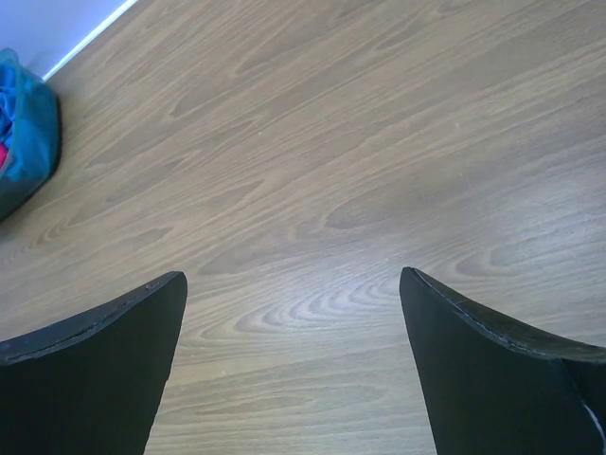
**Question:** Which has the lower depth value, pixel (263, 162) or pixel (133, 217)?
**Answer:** pixel (263, 162)

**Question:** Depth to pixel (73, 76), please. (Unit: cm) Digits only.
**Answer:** 63.3

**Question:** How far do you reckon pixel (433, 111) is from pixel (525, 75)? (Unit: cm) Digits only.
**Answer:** 6.8

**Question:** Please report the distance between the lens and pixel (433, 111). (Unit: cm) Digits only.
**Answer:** 30.1

